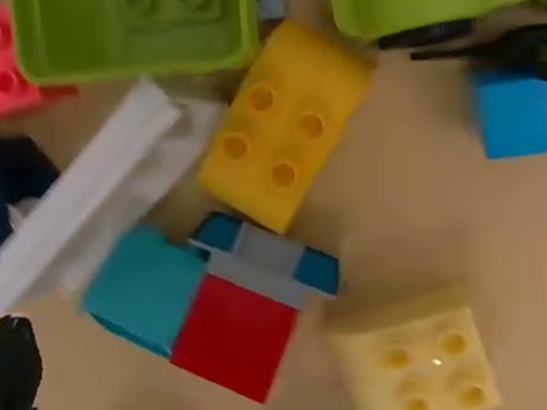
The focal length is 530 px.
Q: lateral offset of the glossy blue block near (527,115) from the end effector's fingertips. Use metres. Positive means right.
0.058
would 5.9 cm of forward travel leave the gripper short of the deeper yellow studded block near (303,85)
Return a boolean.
True
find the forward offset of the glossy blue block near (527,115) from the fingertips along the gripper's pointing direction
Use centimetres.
5.2
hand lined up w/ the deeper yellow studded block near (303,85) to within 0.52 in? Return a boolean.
False
